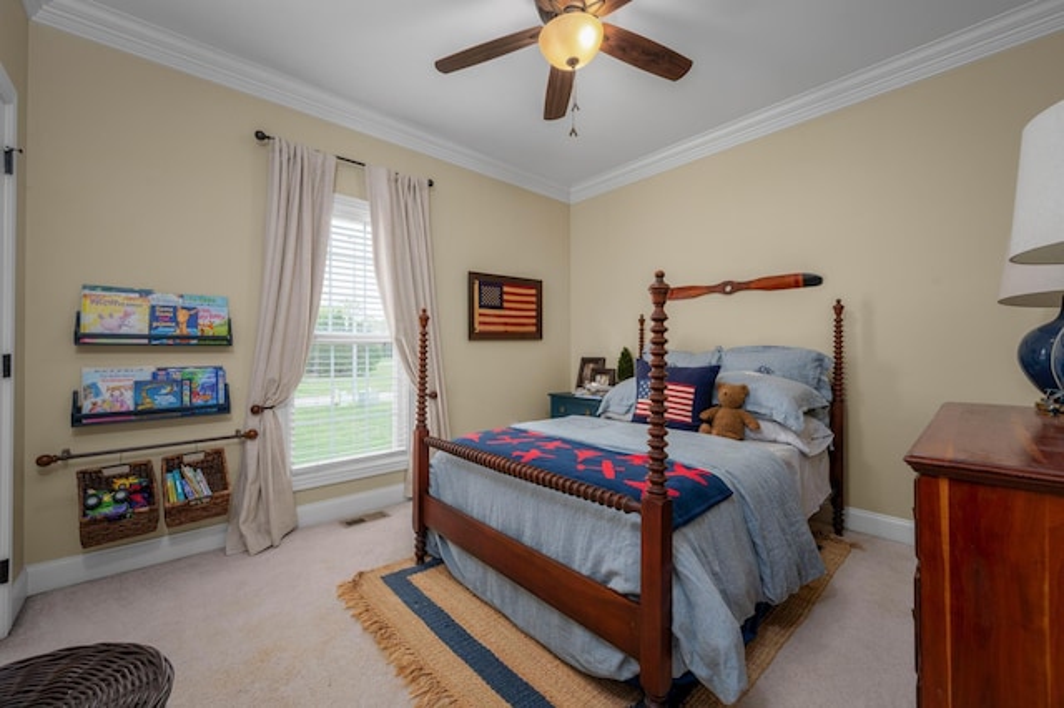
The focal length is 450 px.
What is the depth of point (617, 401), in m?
3.107
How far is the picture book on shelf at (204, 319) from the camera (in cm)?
255.7
